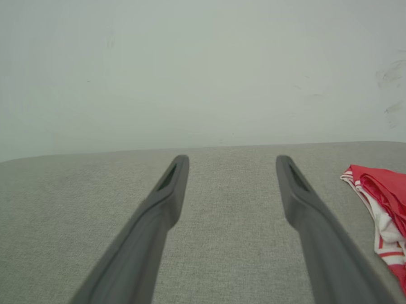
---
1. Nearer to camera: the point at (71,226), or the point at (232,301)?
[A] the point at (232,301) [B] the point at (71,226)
[A]
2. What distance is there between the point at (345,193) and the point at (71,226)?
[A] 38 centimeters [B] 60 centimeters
[A]
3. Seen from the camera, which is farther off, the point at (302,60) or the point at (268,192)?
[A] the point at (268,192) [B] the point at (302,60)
[B]
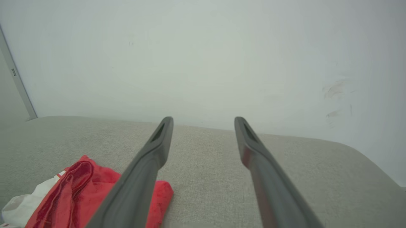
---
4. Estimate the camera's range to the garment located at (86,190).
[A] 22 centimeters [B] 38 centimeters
[A]
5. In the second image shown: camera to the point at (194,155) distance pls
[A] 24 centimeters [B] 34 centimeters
[B]
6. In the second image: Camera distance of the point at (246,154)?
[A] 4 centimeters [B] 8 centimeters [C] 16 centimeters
[B]
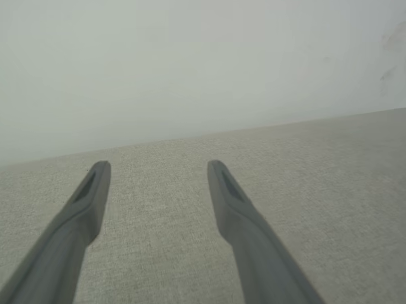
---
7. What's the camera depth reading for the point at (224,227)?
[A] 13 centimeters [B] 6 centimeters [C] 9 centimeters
[C]
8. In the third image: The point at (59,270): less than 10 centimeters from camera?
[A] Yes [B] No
[A]
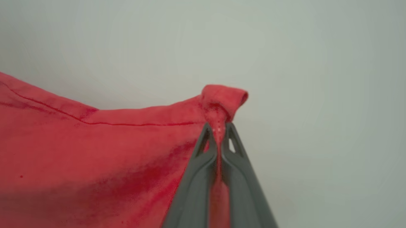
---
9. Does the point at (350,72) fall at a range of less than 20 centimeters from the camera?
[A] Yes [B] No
[B]
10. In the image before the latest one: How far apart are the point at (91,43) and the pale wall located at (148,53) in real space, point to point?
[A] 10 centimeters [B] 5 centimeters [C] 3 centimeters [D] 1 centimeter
[A]
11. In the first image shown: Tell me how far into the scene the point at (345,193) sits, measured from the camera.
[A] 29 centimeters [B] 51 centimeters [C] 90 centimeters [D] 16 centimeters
[A]
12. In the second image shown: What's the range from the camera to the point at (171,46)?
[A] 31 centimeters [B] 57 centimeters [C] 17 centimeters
[B]
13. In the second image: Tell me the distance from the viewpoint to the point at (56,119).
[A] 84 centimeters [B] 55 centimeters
[B]
